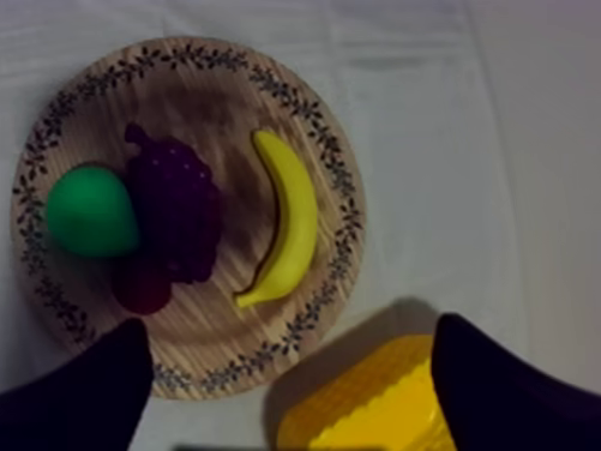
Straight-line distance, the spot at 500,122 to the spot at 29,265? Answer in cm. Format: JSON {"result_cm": 52.2}
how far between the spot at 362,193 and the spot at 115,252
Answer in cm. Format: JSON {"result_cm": 22.7}
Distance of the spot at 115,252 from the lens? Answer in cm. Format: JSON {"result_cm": 32.3}
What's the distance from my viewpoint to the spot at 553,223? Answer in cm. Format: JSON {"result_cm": 49.7}
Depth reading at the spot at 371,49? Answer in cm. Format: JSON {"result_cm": 45.2}
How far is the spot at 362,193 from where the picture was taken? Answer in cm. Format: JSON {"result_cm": 43.1}
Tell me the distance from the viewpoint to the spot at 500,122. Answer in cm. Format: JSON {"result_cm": 52.4}
